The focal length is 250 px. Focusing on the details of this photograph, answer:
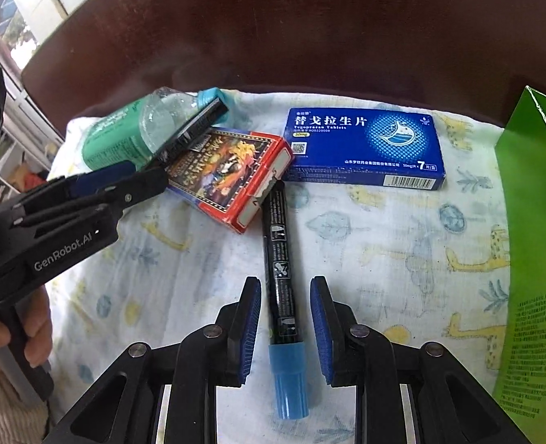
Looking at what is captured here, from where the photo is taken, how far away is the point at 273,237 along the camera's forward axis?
135 millimetres

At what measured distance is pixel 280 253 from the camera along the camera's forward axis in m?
0.131

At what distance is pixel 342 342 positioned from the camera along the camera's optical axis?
7.3 cm

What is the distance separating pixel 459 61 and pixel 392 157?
8.4cm

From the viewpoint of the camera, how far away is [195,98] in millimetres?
174

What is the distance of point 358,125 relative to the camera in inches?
5.78

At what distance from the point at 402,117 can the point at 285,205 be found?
10.0 cm

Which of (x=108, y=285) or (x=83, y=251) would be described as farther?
(x=108, y=285)

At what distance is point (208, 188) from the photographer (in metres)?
0.143

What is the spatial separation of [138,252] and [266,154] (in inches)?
4.60

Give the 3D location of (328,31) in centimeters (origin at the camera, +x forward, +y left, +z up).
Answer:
(11.9, -3.2, 11.7)

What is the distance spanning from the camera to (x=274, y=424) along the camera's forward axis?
3.92 inches

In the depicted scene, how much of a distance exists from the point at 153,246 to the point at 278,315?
0.103m

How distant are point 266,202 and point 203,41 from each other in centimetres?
12.9

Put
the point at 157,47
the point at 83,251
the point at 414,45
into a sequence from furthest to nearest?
the point at 157,47 > the point at 414,45 > the point at 83,251

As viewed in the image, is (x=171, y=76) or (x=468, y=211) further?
(x=171, y=76)

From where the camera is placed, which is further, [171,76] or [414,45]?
[171,76]

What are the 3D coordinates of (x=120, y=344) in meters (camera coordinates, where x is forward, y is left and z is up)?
(0.136, 0.108, -0.085)

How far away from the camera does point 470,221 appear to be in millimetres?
121

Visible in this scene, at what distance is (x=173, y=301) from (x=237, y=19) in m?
0.186

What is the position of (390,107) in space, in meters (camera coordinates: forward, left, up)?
(0.147, -0.081, 0.080)

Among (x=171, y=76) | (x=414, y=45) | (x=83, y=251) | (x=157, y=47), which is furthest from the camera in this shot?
(x=171, y=76)

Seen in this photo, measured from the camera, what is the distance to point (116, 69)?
17.5 cm
